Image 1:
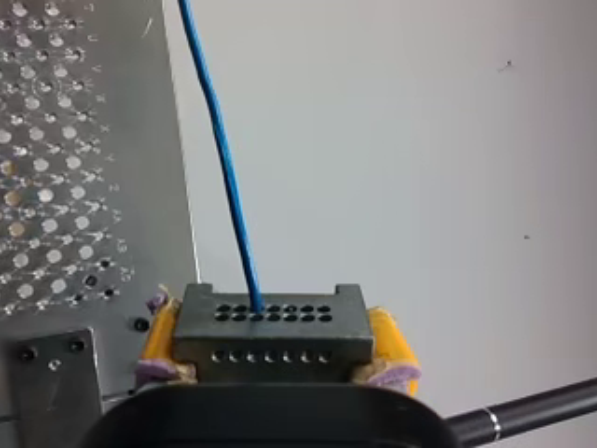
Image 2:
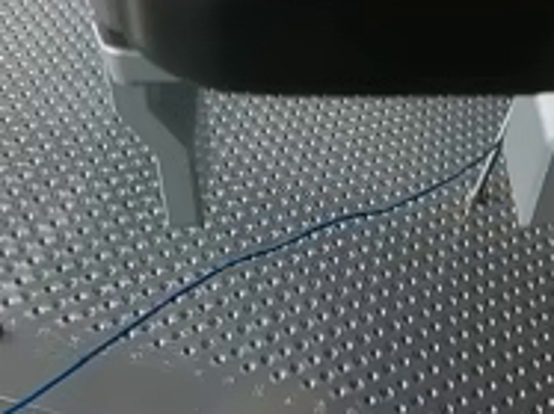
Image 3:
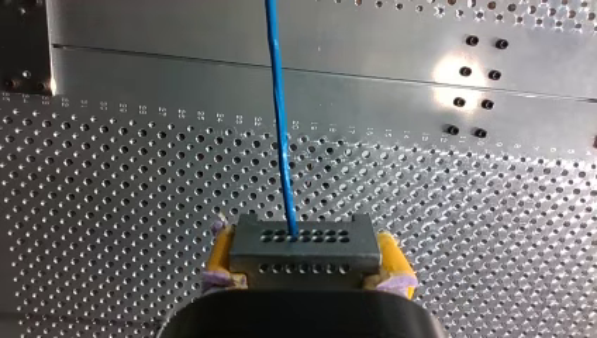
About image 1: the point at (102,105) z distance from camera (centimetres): 37.4
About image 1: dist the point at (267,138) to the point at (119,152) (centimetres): 11.4
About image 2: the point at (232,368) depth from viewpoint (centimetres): 57.6
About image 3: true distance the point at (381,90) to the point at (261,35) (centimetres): 13.3
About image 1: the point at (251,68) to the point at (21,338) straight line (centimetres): 25.2
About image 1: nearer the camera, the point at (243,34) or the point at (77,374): point at (77,374)
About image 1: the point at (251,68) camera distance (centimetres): 43.0
